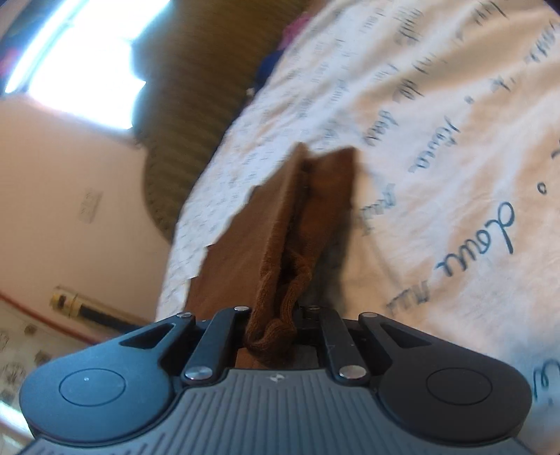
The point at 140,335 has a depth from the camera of 70mm.
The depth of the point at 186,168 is 1227mm.
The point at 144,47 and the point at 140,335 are 1590mm apart.
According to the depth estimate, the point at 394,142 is 163mm from the camera.
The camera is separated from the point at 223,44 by 1169mm.
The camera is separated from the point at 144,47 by 1017mm.
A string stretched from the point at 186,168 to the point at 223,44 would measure 770mm.
